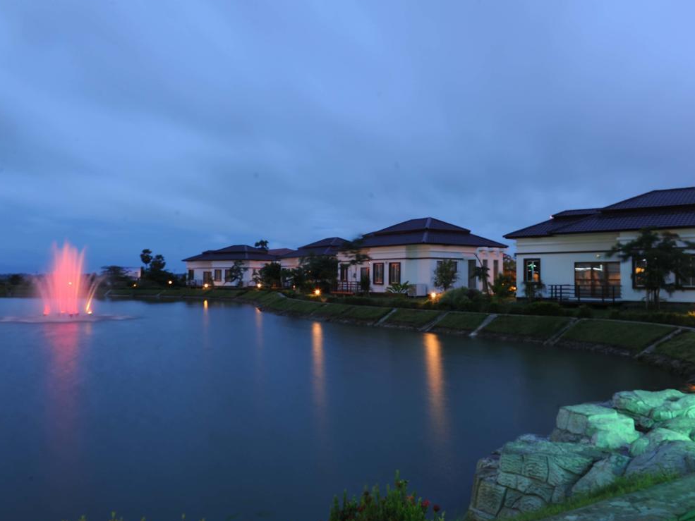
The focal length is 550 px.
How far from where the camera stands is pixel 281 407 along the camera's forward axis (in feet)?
39.5

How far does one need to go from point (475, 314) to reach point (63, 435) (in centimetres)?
2108

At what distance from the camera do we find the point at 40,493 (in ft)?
24.2

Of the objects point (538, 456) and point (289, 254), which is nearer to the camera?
point (538, 456)

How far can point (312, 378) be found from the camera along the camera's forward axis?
15.3 metres

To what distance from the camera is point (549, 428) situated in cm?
1018

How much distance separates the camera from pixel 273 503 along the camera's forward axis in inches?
281

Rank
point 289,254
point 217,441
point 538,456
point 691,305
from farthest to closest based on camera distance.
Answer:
1. point 289,254
2. point 691,305
3. point 217,441
4. point 538,456

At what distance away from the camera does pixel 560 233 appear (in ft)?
94.8

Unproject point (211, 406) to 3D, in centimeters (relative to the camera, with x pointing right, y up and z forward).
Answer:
(-299, -321, 1213)

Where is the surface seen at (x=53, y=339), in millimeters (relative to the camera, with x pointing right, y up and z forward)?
(-12807, -3444, 23995)

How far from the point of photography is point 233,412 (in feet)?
38.2

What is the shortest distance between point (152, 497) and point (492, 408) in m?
7.22

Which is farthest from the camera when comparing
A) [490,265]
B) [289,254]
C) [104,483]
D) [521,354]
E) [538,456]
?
[289,254]

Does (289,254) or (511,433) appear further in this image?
(289,254)

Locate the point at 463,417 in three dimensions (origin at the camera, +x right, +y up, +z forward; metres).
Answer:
(2.32, -3.14, 11.09)

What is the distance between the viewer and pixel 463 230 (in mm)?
43717

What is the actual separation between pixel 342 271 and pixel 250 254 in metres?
24.7

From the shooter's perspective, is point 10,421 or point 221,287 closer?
point 10,421

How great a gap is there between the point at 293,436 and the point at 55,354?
13.5 metres

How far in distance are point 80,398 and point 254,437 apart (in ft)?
18.0

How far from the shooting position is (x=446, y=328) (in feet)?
89.3

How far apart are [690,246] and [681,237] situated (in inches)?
67.8
